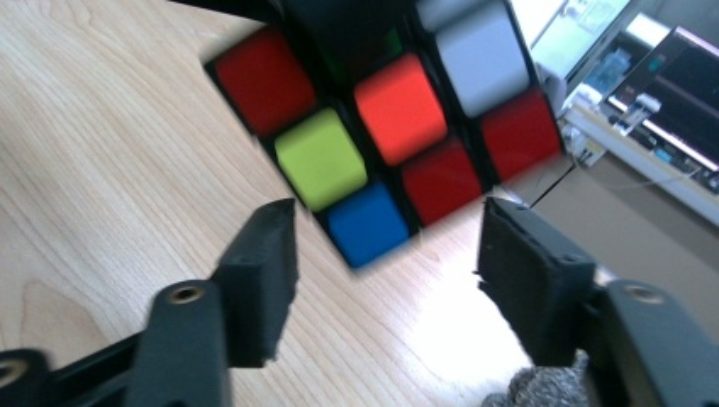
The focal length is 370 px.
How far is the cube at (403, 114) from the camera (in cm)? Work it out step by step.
Real size ≈ 2.4 cm
Endpoints: (380, 70), (423, 150)
Size in pixels = √((423 − 380)² + (150 − 70)²) = 91 px
Distance = focal length × real size ÷ size in pixels = 370 × 2.4 ÷ 91 = 9.8 cm
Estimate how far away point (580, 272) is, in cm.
6.8
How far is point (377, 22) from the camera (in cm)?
6.2
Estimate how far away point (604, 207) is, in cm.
137.2
